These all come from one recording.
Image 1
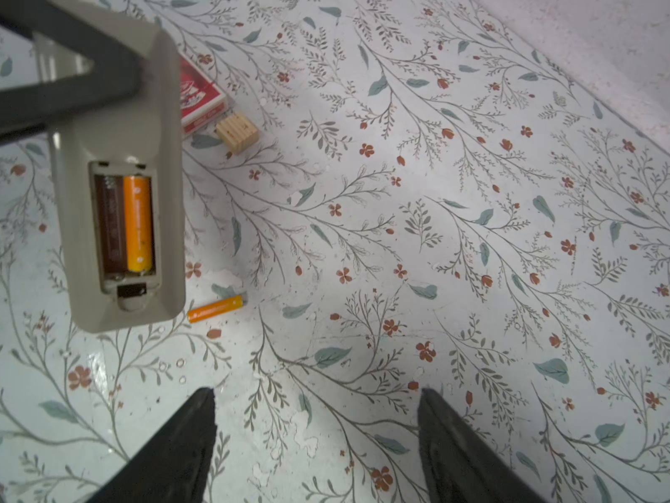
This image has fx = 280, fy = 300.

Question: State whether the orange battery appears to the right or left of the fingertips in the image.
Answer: Left.

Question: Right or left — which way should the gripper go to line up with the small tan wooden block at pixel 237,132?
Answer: Left.

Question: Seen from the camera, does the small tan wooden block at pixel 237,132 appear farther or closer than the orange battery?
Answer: Farther.

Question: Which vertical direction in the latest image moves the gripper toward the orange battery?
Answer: Up.

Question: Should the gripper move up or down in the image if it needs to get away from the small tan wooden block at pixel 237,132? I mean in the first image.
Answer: Down.

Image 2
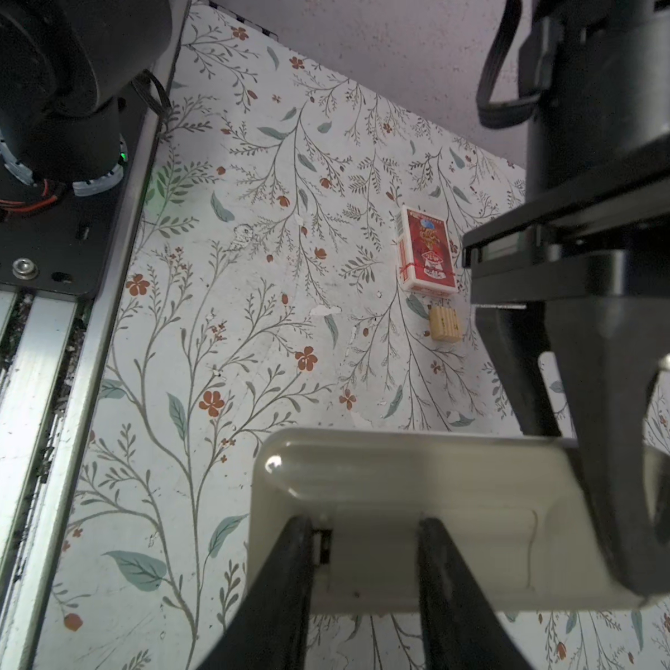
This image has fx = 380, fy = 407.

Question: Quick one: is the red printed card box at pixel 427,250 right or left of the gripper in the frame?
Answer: Right.

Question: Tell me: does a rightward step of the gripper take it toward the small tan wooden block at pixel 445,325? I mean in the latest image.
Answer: Yes.

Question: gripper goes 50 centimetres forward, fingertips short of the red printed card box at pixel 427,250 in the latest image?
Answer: No.

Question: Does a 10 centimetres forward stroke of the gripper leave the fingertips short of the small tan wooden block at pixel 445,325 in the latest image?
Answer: Yes.

